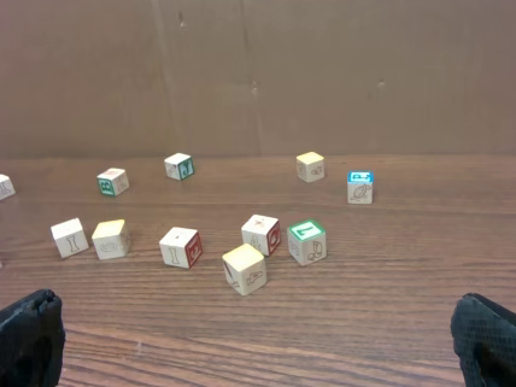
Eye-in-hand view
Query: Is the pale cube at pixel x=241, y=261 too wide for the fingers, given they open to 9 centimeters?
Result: No.
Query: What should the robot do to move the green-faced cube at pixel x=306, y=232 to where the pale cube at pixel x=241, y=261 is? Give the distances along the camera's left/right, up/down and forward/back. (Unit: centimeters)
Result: left 6.3, down 2.2 and back 2.9
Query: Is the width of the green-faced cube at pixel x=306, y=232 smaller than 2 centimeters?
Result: No.
